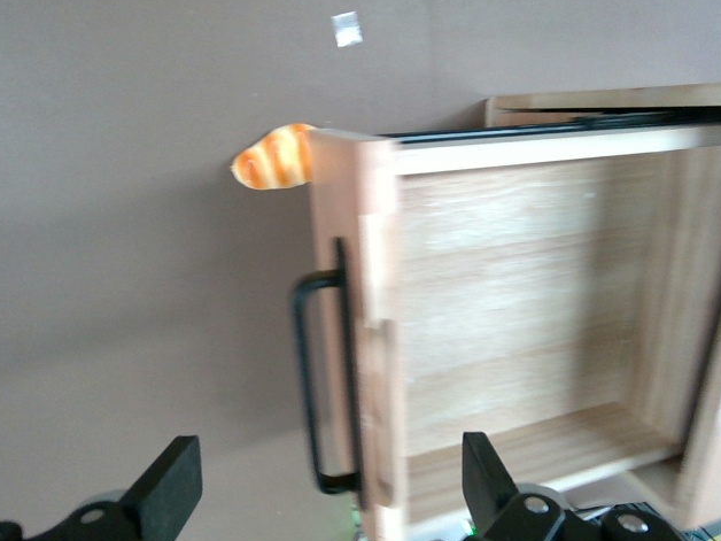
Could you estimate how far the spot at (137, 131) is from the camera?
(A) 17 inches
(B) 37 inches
(A)

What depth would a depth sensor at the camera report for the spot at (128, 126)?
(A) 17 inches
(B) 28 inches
(A)

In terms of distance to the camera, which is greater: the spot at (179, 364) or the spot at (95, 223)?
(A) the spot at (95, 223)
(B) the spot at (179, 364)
(B)

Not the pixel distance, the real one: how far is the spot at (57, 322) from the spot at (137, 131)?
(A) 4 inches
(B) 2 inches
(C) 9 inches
(C)

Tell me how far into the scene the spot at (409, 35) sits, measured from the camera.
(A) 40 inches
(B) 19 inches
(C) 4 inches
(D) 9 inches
(B)

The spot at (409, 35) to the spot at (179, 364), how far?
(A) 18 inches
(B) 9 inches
(A)

